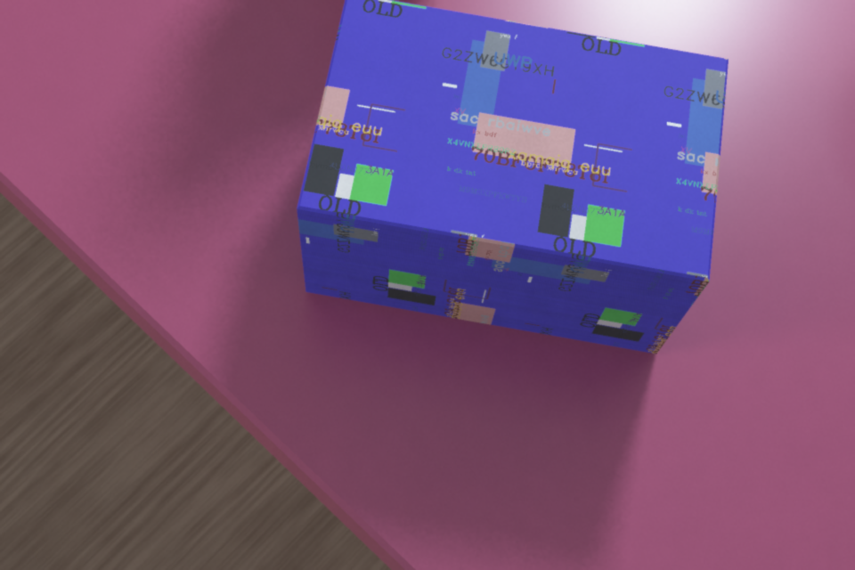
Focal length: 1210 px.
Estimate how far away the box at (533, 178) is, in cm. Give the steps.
Physical size ≈ 12.1 cm
Edges: (313, 140), (715, 210)
Size in the image = √((715 − 313)² + (210 − 140)²) = 408 px
Distance = focal length × physical size / size in the image = 1210 × 12.1 / 408 = 35.9 cm
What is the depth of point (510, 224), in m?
0.353
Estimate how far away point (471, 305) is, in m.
0.399
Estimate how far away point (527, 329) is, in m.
0.411
